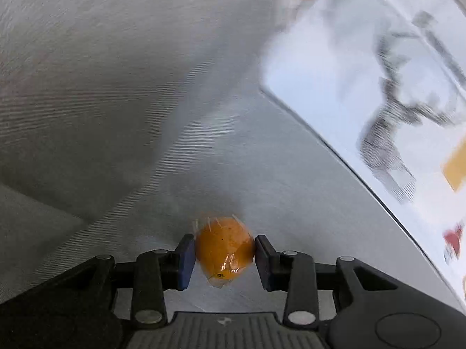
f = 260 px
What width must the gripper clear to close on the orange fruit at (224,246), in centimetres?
Something like 3.4 centimetres.

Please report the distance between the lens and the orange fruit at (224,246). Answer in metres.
Looks like 0.138 metres.

